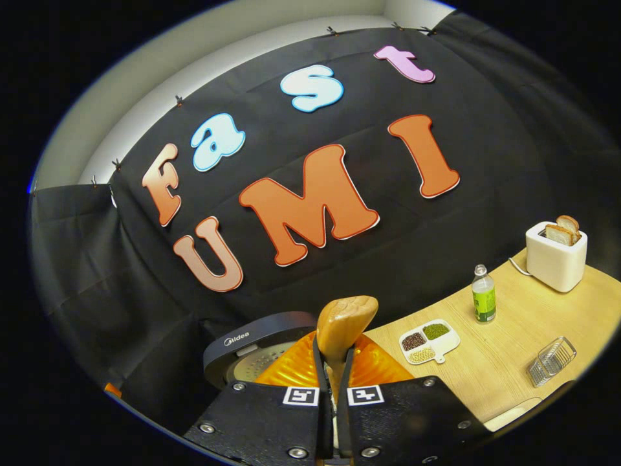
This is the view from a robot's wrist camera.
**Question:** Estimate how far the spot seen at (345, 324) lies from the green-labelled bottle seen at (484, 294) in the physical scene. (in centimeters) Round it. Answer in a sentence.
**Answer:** The green-labelled bottle seen at (484, 294) and the spot seen at (345, 324) sit about 48 cm from each other.

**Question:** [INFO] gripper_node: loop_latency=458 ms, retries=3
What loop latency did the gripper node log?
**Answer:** 458 ms

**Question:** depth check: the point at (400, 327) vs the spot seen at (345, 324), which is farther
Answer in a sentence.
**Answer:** Of the point at (400, 327) and the spot seen at (345, 324), the more distant from the viewpoint is the point at (400, 327).

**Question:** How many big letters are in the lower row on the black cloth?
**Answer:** There are three letters in the lower row.

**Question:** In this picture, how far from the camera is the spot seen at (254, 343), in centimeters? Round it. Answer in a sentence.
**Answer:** By my estimate, the spot seen at (254, 343) is 19 cm from the camera.

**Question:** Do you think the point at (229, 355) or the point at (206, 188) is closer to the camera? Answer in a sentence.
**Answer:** Looking at the point at (229, 355) and the point at (206, 188), what sits nearer the lens is the point at (229, 355).

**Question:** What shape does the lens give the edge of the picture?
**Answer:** Rounded, with black corners

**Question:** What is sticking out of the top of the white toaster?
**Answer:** Slices of bread

